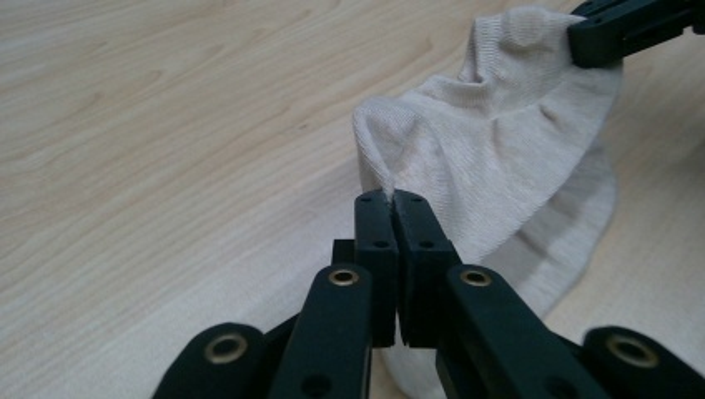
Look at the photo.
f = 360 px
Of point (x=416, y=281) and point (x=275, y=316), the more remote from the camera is point (x=275, y=316).
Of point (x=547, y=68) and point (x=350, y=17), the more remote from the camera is point (x=350, y=17).
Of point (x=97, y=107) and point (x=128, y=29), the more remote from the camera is point (x=128, y=29).
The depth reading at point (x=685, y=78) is 260mm.
